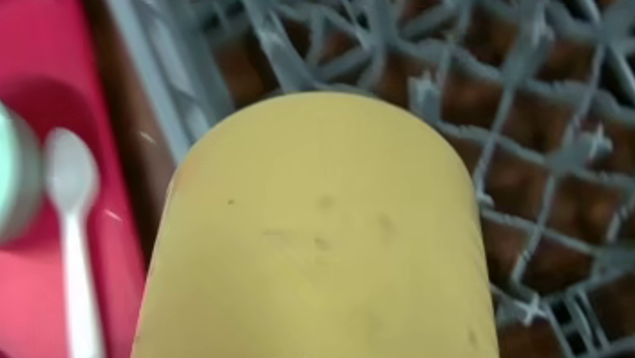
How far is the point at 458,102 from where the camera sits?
33.9 cm

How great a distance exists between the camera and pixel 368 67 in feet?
1.139

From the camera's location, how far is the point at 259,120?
0.356 ft

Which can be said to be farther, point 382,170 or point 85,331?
point 85,331

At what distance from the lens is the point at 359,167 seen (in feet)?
0.327

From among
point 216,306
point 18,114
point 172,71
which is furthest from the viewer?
point 18,114

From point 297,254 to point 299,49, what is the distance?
0.928 feet

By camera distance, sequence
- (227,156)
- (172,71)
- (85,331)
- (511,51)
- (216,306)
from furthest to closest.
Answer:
1. (85,331)
2. (511,51)
3. (172,71)
4. (227,156)
5. (216,306)

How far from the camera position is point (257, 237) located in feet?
0.294

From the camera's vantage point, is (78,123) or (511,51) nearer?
(511,51)

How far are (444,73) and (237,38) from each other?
0.127m

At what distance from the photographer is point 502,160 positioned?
331 millimetres

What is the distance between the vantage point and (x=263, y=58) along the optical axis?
0.364m

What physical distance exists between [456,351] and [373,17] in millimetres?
249

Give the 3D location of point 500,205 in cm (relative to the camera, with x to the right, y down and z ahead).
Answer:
(10.2, 1.5, 33.0)

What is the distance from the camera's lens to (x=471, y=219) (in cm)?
11.1

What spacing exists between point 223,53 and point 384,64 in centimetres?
10.1

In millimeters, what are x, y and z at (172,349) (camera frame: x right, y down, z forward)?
(-21, 25, 84)

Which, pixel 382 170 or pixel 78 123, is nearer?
pixel 382 170

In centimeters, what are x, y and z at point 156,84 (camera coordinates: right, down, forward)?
(-7.4, -4.3, 27.1)

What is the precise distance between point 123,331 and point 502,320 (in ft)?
0.759

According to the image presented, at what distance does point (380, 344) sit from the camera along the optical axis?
0.079m

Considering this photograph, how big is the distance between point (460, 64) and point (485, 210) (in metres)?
0.084
